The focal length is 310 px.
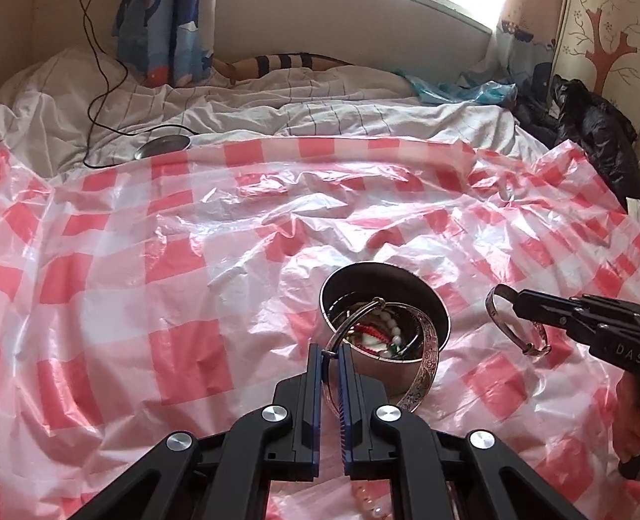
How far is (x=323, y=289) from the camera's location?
0.712 feet

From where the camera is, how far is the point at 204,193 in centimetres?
34.1

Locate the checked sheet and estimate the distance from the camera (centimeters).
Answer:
(177, 350), 19.0 centimeters

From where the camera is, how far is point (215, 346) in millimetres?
204

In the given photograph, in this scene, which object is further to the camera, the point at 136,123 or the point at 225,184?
the point at 136,123

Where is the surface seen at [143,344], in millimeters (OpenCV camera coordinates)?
(-124, 57, 184)

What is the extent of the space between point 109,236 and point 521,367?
0.430 metres

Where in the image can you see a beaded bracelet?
(377, 507)

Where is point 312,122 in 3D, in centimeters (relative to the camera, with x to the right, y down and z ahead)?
(-1.7, -28.9, 60.3)

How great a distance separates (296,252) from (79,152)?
504 mm

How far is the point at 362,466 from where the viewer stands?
0.207 ft

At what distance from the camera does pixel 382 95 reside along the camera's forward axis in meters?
0.813

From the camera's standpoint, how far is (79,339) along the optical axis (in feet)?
0.565

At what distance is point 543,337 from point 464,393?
0.132 meters

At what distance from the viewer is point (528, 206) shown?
491mm

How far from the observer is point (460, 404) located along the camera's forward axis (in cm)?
19.5

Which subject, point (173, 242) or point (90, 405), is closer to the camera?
point (90, 405)

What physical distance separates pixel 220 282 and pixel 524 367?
28.2 centimetres

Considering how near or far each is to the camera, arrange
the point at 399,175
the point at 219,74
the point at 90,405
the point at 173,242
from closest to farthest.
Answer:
the point at 90,405 → the point at 173,242 → the point at 399,175 → the point at 219,74
